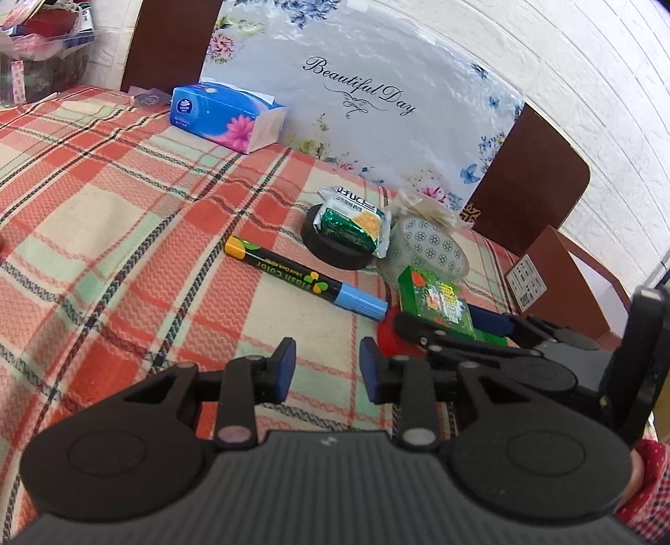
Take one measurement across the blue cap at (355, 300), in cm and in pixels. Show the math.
Physical span ~ 4.1 cm
Edge pixels: (338, 293), (385, 313)
Span in pixels = sqrt((385 - 338)**2 + (313 - 293)**2) = 51 px
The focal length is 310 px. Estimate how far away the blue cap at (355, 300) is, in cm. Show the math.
Distance = focal length * physical span / span in pixels = 310 * 4.1 / 51 = 24.9 cm
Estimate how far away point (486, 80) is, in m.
0.358
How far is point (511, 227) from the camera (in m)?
0.499
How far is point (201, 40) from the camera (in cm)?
35.6
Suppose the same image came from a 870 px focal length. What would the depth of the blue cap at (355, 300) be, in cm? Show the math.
Distance = focal length * physical span / span in pixels = 870 * 4.1 / 51 = 69.9 cm
